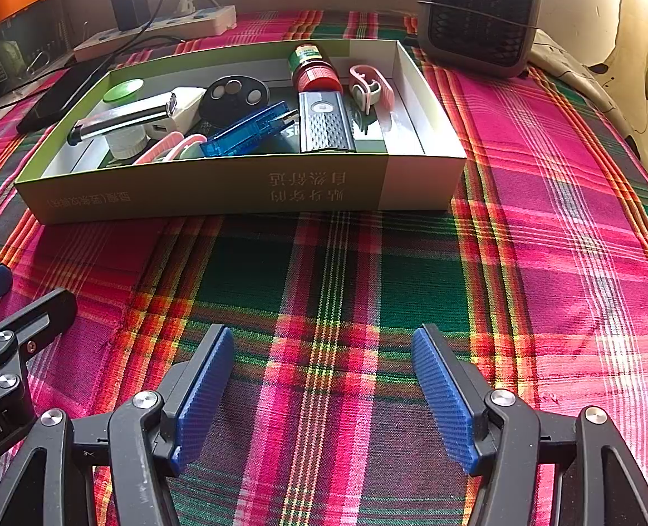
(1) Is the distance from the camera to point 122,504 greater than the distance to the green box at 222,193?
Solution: no
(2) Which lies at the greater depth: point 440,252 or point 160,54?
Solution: point 160,54
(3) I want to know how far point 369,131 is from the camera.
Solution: 0.200 m
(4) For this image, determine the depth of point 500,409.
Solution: 0.070 m
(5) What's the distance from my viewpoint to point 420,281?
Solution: 0.141 m
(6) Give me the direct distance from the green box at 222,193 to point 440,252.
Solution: 0.103 m
